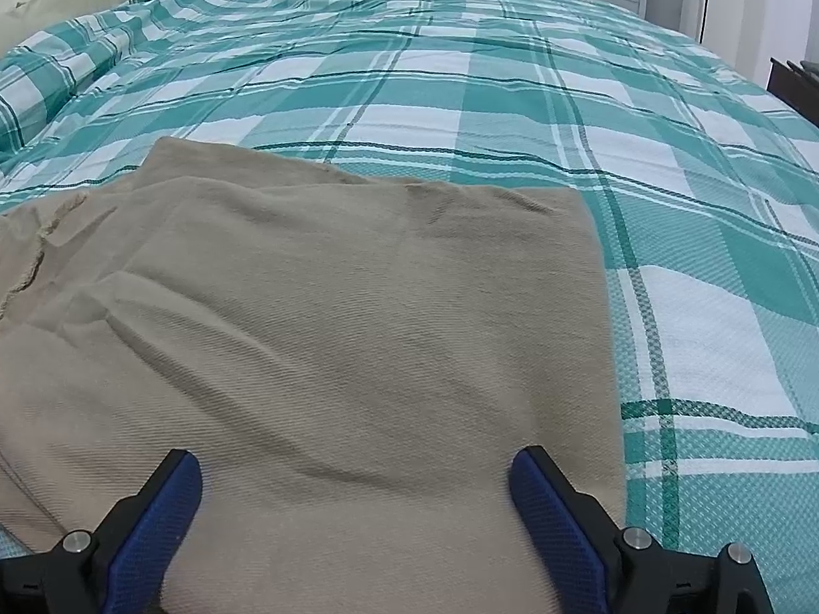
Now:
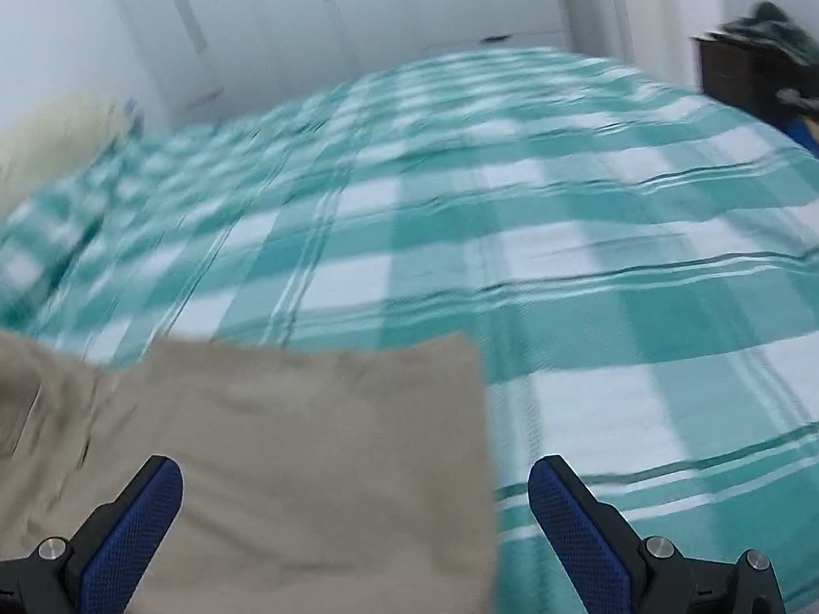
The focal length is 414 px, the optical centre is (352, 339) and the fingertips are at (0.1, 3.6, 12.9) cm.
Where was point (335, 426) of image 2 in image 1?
[398, 266]
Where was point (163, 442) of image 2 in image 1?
[138, 254]
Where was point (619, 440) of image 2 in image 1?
[736, 373]
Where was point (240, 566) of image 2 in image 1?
[235, 456]
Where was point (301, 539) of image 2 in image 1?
[338, 428]
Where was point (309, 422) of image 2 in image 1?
[360, 255]
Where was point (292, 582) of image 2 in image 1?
[322, 498]
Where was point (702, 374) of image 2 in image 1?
[797, 337]
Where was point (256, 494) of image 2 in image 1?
[271, 340]
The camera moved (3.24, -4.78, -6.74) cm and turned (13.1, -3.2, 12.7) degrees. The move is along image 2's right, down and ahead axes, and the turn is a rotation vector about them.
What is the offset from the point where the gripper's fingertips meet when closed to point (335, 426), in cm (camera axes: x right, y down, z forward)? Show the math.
Same point in image 1: (398, 266)
Lens distortion: small
Without the rotation = (398, 266) rotated by (-13.1, 3.2, -12.7) degrees = (414, 350)
Parallax in x = 414 − 335 = 79 px
Pixels from centre = 414 − 352 = 62 px
Depth = (focal length × move right − pixels from centre × move ahead) ÷ parallax = (414 × 3.24 − 62 × (-6.74)) ÷ 79 = (1341.36 − (-417.88)) ÷ 79 = 1759.24 ÷ 79 = 22.3 cm
Right of the camera = (x − centre x) × depth ÷ focal length = (335 − 352) × 22.3 ÷ 414 = -0.9 cm
Down from the camera = (y − centre y) × depth ÷ focal length = (426 − 339) × 22.3 ÷ 414 = 4.7 cm
Offset = (right, down, depth) − fingertips = (-0.9, 4.7, 22.3) − (0.1, 3.6, 12.9) = (-1.0, 1.1, 9.4) cm
Would the fingertips close on that exact spot? no
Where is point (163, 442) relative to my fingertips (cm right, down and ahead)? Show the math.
Same point in image 1: (138, 254)
Lens distortion: too large to triangulate
Estimated depth ≈ 25.1 cm
Right of the camera ≈ -12.7 cm
Down from the camera ≈ 7.0 cm
Offset = (right, down, depth) − fingertips = (-12.7, 7.0, 25.1) − (0.1, 3.6, 12.9) = (-12.8, 3.4, 12.2) cm
Would the fingertips close on that exact spot? no
